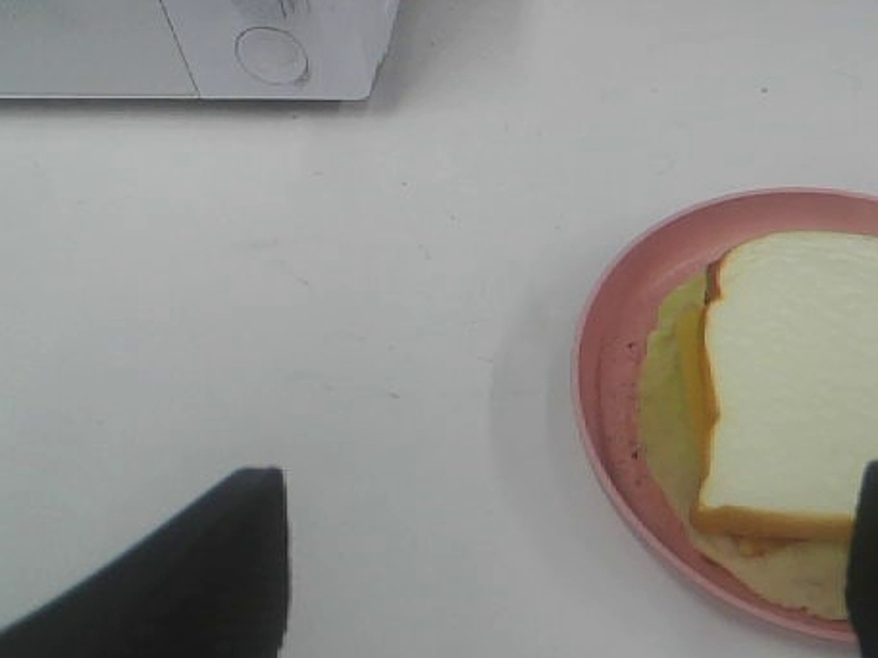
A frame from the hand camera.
> How far would my fingertips travel in a straight line to get to the round button @ column 272, row 56? Use centimetres.
43.6cm
